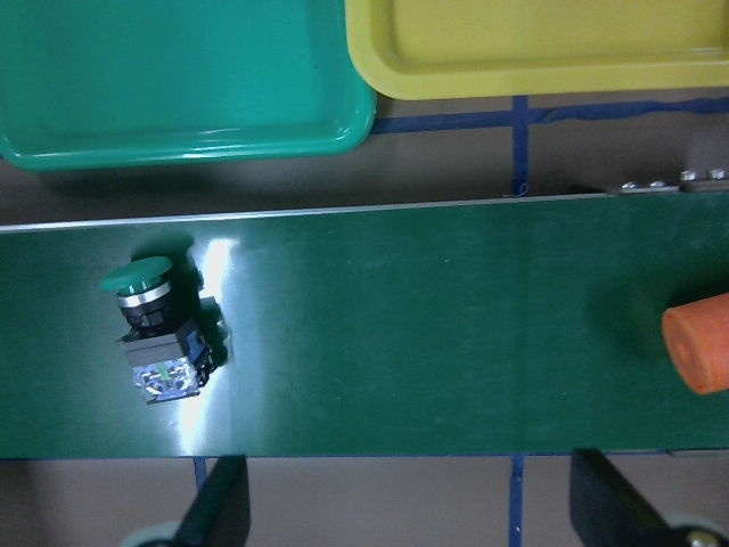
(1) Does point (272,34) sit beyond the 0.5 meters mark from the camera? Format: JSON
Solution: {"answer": false}
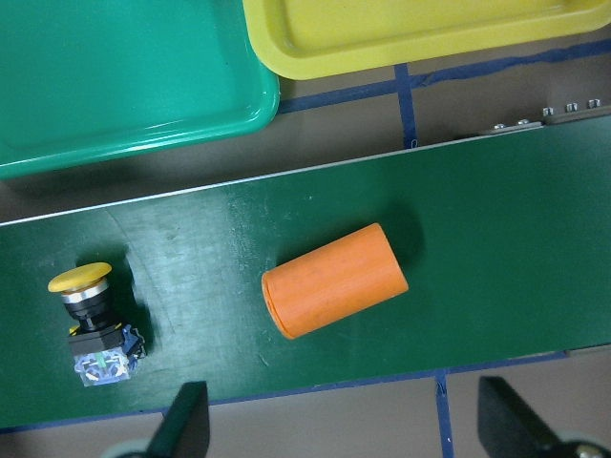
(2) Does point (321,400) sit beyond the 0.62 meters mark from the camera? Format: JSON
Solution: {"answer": false}
